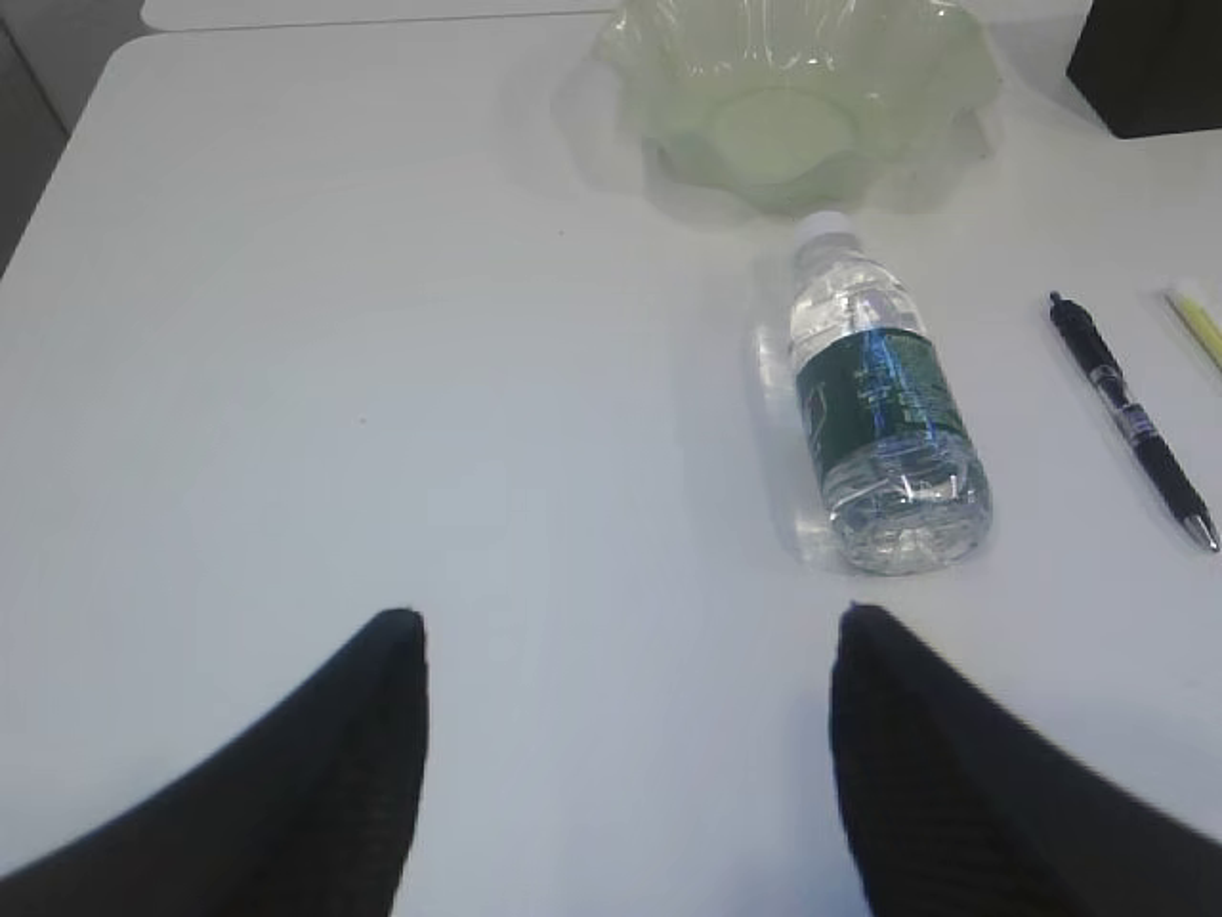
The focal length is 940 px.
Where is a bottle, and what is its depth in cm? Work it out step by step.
Location: (898, 467)
Edge pixels: (802, 413), (939, 371)
Apparent span = √((939 − 802)² + (413 − 371)²) = 143 px
Real span ≈ 5.5 cm
Depth = focal length × real span / apparent span = 940 × 5.5 / 143 = 36.2 cm
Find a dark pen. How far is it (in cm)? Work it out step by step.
Location: (1072, 319)
Edge pixels: (1056, 293), (1213, 551)
Apparent span = √((1213 − 1056)² + (551 − 293)²) = 302 px
Real span ≈ 14.3 cm
Depth = focal length × real span / apparent span = 940 × 14.3 / 302 = 44.5 cm
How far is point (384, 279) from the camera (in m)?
0.49
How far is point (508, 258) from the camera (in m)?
0.50
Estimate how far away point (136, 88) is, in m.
0.61
